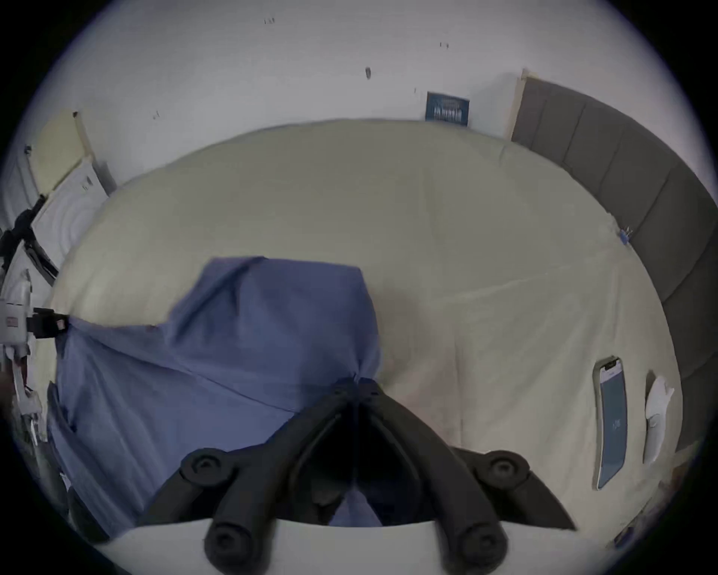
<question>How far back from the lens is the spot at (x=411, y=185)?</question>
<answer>26.9 cm, roughly.</answer>
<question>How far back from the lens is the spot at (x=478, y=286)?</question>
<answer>17.2 cm, roughly.</answer>
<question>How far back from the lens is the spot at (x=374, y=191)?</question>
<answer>25.9 cm, roughly.</answer>
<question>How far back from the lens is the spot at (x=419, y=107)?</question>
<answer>59.5 cm, roughly.</answer>
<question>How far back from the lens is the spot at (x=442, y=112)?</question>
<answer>59.7 cm, roughly.</answer>
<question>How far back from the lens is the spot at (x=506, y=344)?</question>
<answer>14.1 cm, roughly.</answer>
